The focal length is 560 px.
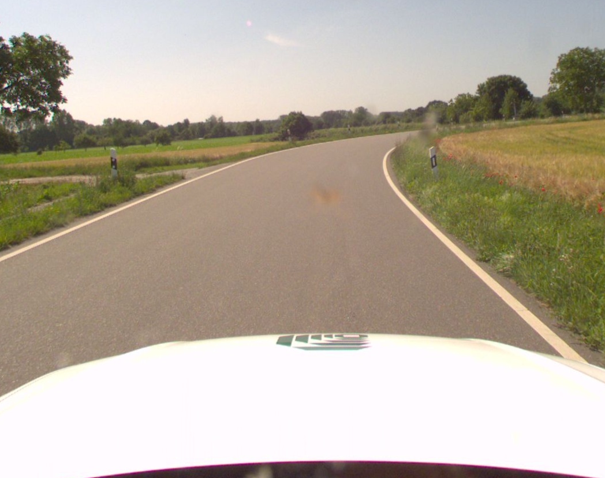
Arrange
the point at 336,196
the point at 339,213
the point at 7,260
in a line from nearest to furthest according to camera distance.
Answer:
the point at 7,260, the point at 339,213, the point at 336,196

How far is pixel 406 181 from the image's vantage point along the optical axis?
14.1 meters

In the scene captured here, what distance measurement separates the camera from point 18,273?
20.4 feet

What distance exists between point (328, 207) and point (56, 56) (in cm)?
3207

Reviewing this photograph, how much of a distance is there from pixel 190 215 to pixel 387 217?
347 cm

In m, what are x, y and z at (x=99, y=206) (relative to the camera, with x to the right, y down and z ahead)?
(-3.77, -0.63, 10.63)

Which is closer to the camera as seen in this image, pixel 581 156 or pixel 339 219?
pixel 339 219

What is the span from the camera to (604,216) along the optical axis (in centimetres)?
751

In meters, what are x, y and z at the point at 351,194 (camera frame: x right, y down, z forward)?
(1.12, -1.00, 12.55)

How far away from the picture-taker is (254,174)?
1777 centimetres

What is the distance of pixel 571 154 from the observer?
19.1 m

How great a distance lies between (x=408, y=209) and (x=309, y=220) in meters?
2.06

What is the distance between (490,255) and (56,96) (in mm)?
35729

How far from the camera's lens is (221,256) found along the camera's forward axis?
7043 millimetres

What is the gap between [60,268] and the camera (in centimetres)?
639

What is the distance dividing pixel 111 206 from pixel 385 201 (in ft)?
17.7

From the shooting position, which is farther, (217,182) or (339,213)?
(217,182)

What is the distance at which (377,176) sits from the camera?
1641cm

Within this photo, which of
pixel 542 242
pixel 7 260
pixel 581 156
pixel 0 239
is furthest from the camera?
pixel 581 156

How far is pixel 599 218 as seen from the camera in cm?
755

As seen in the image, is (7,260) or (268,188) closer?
(7,260)

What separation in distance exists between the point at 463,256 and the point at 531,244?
94 centimetres

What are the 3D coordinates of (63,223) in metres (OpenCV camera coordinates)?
(-3.75, -0.28, 9.06)
